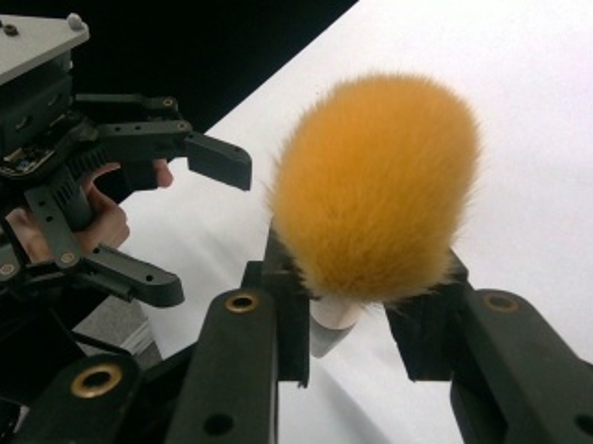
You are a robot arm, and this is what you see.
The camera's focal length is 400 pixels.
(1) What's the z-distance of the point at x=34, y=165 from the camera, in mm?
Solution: 197mm
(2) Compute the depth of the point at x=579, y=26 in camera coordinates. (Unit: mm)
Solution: 312mm
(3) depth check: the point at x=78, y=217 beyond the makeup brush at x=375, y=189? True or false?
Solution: true
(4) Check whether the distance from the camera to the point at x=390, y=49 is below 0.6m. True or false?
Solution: true
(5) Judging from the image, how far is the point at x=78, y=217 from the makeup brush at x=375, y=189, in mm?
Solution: 232mm
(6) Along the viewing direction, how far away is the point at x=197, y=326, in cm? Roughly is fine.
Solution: 31cm
